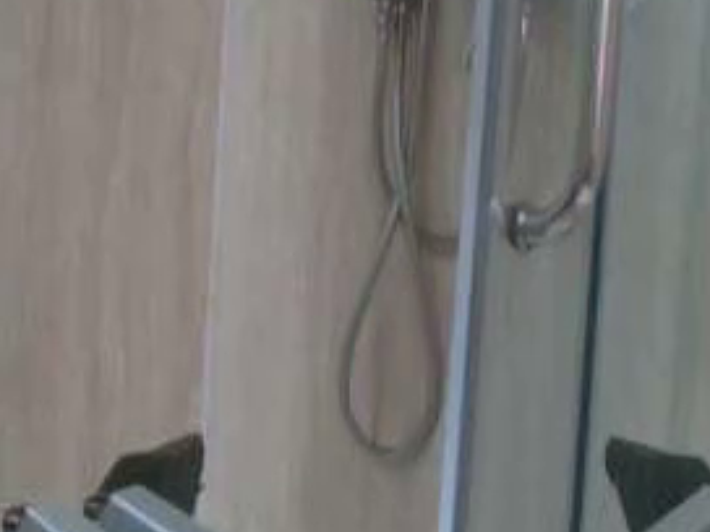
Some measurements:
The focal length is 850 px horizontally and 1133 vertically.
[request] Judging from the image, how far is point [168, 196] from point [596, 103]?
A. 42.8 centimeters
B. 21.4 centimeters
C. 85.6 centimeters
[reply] C
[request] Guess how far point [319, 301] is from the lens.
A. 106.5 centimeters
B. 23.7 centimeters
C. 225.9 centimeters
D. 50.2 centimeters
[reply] A
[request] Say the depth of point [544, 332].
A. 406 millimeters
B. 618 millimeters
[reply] A
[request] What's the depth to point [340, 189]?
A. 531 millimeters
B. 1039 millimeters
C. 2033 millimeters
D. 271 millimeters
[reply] B
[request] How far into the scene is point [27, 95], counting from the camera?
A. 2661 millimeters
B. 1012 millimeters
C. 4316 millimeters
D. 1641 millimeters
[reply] B
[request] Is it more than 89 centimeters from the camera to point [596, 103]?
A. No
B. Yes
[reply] A
